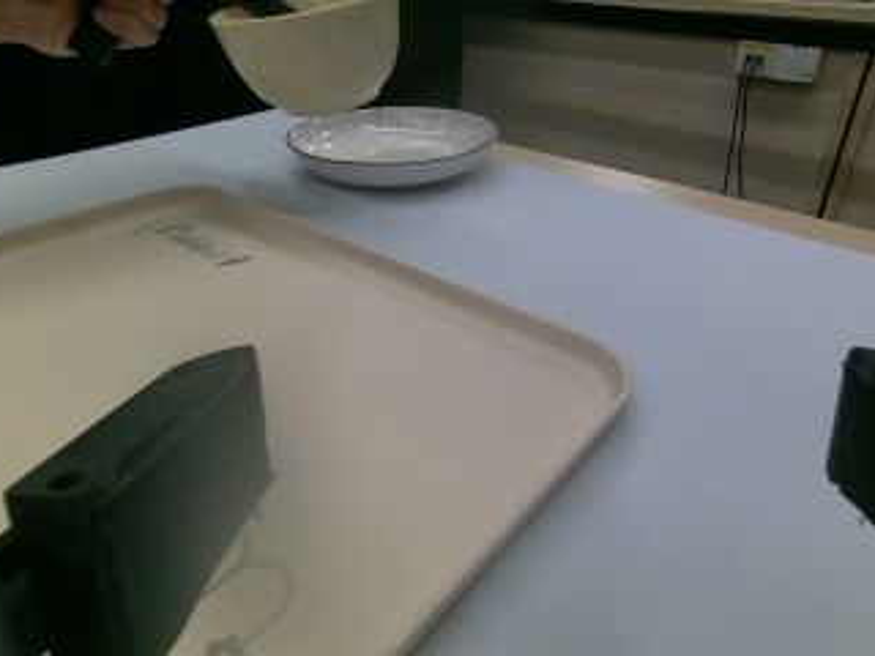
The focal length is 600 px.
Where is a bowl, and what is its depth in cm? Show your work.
Location: (313, 58)
Edge pixels: (228, 57), (395, 57)
Size in the image = 395 - 228 = 167 px
Actual size ≈ 10.2 cm
Depth = focal length · actual size / size in the image = 600 · 10.2 / 167 = 36.6 cm
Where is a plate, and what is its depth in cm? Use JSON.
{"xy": [384, 146], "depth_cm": 55.5}
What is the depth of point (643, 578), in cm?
18.7
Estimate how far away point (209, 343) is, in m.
0.289
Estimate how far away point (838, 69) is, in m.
1.242
